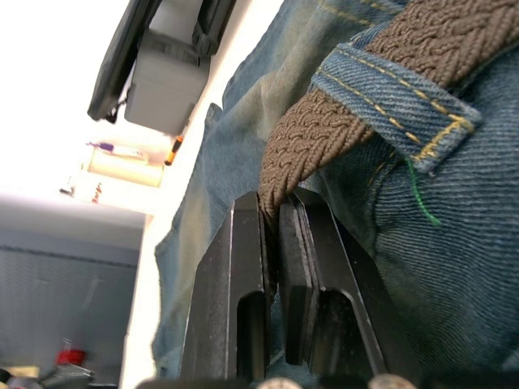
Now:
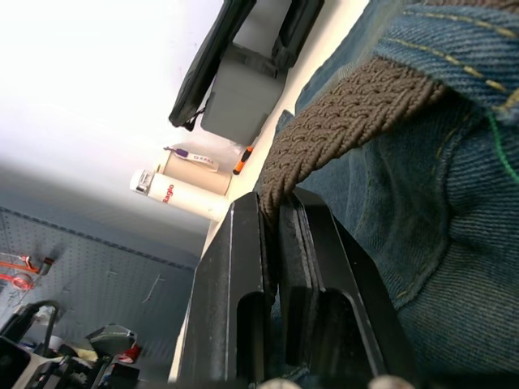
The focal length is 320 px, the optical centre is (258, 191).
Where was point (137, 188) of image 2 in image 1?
[61, 190]
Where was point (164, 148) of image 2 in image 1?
[86, 144]
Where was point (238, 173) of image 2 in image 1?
[169, 163]
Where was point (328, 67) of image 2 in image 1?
[251, 62]
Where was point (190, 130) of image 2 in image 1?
[113, 122]
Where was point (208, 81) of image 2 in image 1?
[126, 71]
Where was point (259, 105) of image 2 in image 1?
[184, 94]
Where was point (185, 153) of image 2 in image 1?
[110, 147]
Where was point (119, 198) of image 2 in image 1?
[40, 202]
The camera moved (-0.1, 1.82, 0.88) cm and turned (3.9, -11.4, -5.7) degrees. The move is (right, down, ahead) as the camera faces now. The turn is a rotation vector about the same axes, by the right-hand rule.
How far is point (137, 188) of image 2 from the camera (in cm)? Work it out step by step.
Match in image 1: (61, 190)
Lens distortion: small
Without the rotation = (61, 190) rotated by (-3.9, 11.4, 5.7) degrees = (140, 196)
Parallax in y = 196 − 188 = 8 px, too small to triangulate
Estimated depth ≈ 75.8 cm
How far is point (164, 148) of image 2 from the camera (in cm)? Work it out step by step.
Match in image 1: (86, 144)
Lens distortion: small
Without the rotation = (86, 144) rotated by (-3.9, 11.4, 5.7) degrees = (166, 157)
Parallax in y = 157 − 148 = 9 px, too small to triangulate
Estimated depth ≈ 83.3 cm
